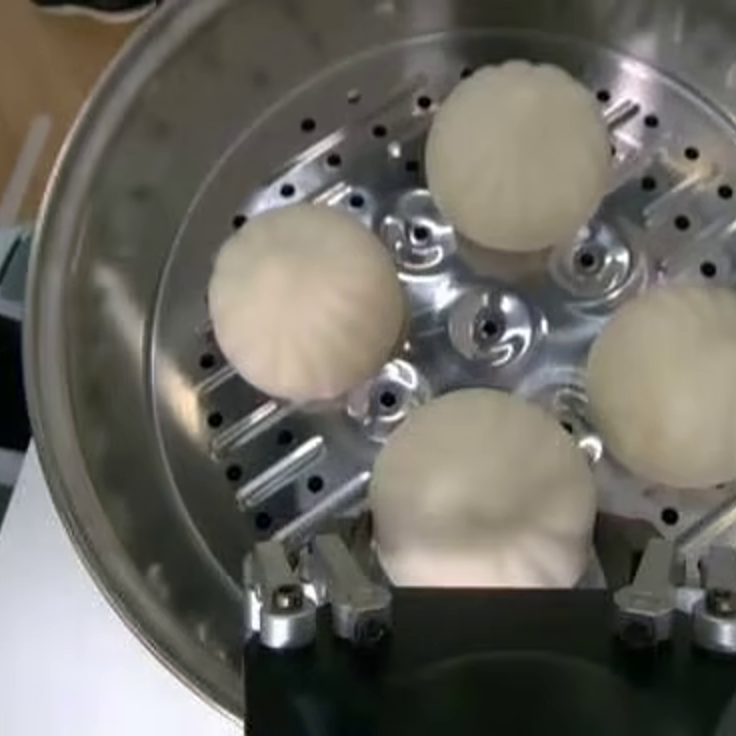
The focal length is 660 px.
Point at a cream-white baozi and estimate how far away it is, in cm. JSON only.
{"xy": [305, 285], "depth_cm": 22.7}
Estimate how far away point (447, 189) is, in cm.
26.0
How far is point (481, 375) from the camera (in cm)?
26.8
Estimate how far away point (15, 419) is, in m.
0.855
